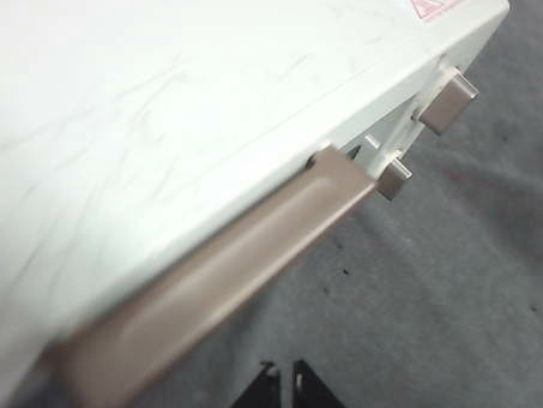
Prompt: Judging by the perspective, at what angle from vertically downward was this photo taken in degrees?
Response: Around 36 degrees.

